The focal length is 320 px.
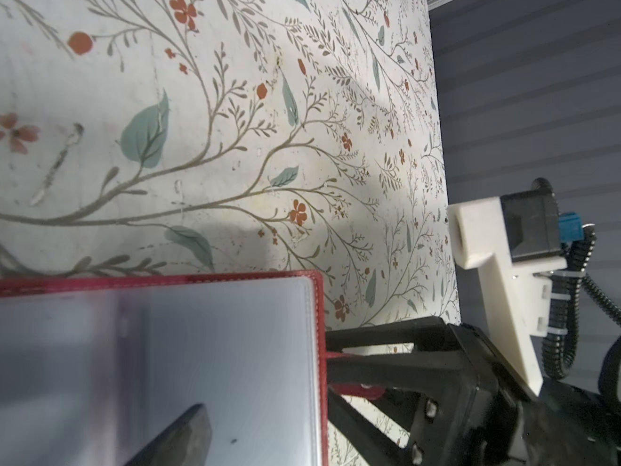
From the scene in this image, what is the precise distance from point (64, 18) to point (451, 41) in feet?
2.074

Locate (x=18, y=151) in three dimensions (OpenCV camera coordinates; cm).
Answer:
(-8.3, -2.2, 10.9)

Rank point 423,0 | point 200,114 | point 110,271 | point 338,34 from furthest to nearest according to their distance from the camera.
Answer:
point 423,0, point 338,34, point 200,114, point 110,271

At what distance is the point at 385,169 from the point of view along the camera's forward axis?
0.324m

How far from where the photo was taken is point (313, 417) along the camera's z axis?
0.138 metres

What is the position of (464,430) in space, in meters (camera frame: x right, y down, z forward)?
(0.064, 0.076, 0.120)

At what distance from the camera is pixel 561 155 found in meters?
0.466

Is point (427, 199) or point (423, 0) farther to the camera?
point (423, 0)

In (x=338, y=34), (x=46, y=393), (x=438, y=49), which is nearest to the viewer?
(x=46, y=393)

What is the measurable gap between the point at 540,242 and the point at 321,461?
136mm

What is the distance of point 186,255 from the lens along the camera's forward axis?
14.5 cm

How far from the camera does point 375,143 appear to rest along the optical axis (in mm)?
308

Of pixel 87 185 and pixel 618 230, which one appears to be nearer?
pixel 87 185

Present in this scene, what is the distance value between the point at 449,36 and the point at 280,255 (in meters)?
0.598

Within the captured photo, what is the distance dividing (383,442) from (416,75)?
449 mm

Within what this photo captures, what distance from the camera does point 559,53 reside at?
1.525 feet

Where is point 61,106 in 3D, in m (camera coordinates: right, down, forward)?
(-0.078, -0.038, 0.118)

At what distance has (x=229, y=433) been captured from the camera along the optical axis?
11.5cm

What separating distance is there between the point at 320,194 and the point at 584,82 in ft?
1.716

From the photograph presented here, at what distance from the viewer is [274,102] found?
0.651 ft

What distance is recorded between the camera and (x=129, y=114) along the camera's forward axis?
134 millimetres

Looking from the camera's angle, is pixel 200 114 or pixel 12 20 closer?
pixel 12 20

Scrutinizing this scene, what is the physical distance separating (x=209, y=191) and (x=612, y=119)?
1.962 ft
